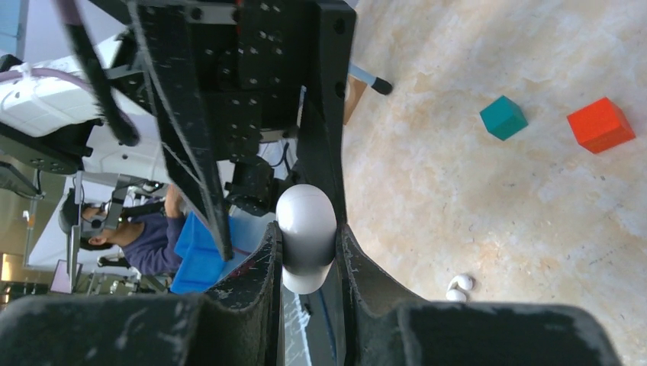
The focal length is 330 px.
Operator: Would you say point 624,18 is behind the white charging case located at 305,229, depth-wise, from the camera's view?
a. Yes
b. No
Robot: a
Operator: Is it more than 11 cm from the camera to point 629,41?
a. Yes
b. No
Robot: a
